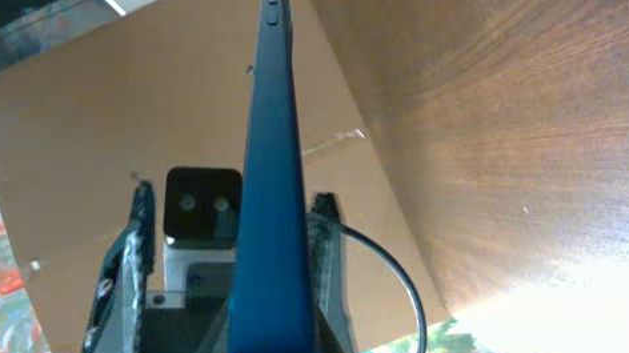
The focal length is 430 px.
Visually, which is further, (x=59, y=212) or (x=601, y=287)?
(x=59, y=212)

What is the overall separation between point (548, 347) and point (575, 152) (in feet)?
0.856

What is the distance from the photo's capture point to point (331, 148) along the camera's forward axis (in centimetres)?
83.9

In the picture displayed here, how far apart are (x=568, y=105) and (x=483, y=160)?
0.145 metres

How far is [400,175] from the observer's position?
737 mm

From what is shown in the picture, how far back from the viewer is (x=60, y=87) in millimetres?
810

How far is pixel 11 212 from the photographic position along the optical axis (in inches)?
31.81

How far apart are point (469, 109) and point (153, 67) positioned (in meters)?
0.641

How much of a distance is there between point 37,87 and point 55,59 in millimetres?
66

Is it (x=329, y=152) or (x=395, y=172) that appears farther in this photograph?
(x=329, y=152)

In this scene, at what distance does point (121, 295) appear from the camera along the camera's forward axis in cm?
14.1

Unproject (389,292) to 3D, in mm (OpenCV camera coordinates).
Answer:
(148, 231, 892)

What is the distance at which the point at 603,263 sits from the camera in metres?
0.312

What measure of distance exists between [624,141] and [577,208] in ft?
0.255

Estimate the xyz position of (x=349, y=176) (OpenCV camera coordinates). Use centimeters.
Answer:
(6.6, -0.1, 84.4)

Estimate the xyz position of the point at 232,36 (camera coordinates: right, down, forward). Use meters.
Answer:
(-0.163, -0.278, 0.837)

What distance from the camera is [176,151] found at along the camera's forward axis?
823 millimetres

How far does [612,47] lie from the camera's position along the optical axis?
0.223 m

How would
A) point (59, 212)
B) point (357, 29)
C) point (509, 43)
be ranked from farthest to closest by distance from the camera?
point (59, 212)
point (357, 29)
point (509, 43)

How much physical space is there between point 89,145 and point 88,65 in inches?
6.26

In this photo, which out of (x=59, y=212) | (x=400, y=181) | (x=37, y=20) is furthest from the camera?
(x=37, y=20)

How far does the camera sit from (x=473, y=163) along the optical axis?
0.439 meters

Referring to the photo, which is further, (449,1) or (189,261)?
(449,1)
